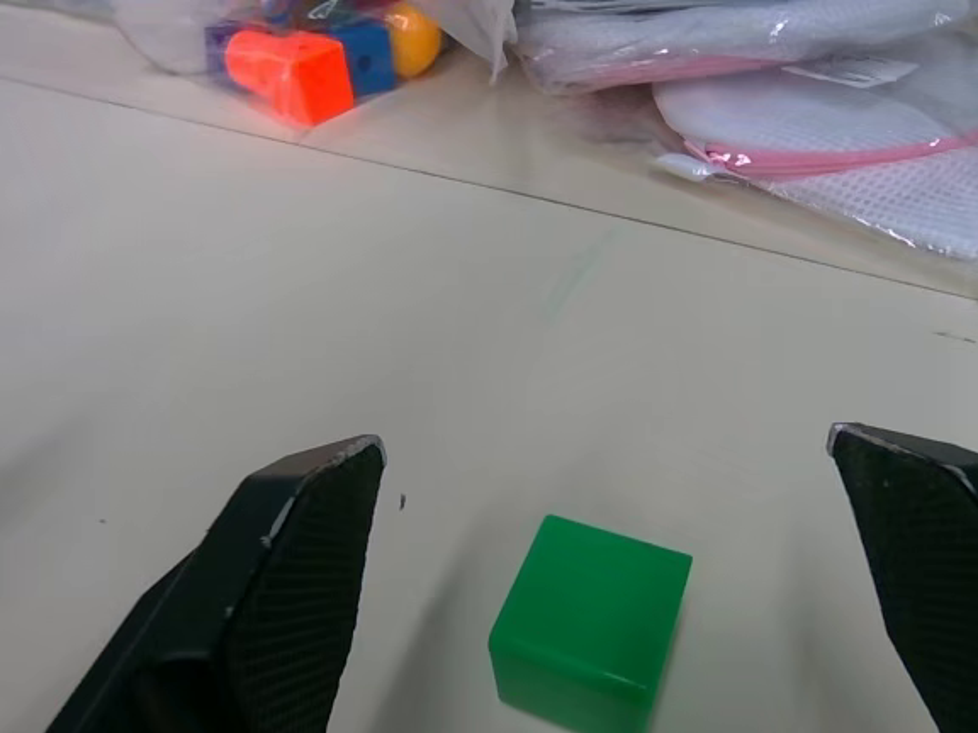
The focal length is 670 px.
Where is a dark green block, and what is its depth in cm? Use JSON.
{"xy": [591, 630], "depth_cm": 10.9}
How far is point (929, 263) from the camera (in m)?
0.230
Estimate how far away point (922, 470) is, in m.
0.078
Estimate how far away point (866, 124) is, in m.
0.251
